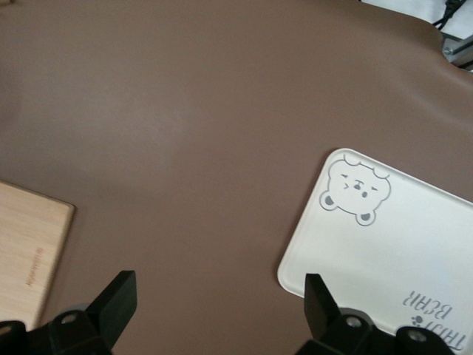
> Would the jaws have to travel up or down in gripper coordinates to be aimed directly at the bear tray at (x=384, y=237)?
Down
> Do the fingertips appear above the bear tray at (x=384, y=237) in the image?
No
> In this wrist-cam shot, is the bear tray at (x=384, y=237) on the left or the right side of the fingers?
Right
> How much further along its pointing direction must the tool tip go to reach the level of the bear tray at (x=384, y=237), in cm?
33.3cm
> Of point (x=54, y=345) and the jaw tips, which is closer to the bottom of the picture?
Point (x=54, y=345)
